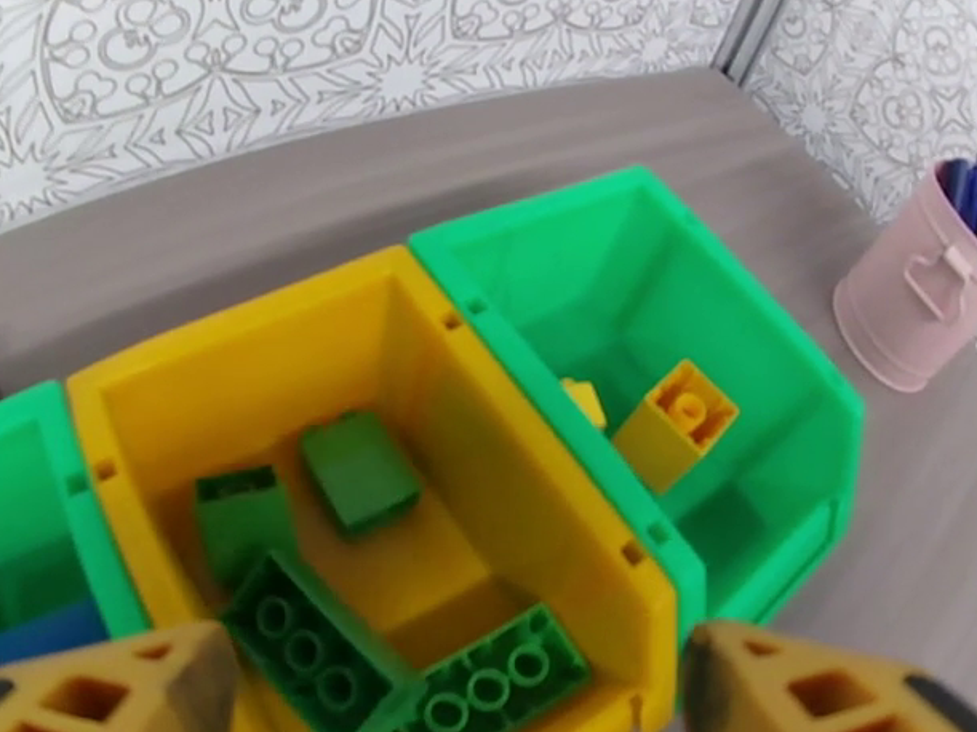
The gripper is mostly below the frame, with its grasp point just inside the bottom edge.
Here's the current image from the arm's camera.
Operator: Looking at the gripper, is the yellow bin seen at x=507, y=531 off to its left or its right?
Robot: right
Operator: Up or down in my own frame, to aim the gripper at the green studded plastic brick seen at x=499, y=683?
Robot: down
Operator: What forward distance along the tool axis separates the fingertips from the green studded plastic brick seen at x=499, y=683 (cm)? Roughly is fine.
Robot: approx. 6 cm
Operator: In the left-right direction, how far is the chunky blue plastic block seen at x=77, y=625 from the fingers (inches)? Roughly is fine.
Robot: left 5 in
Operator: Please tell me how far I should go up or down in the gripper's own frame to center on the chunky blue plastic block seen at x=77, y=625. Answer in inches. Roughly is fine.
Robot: down 3 in
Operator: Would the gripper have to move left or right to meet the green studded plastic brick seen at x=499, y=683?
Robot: right
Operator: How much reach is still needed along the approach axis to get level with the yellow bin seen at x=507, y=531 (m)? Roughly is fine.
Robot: approx. 0.10 m
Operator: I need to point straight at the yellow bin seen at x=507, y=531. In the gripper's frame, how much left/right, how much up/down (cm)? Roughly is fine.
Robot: right 2 cm, down 7 cm
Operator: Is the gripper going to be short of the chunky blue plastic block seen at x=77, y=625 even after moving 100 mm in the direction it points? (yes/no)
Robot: no
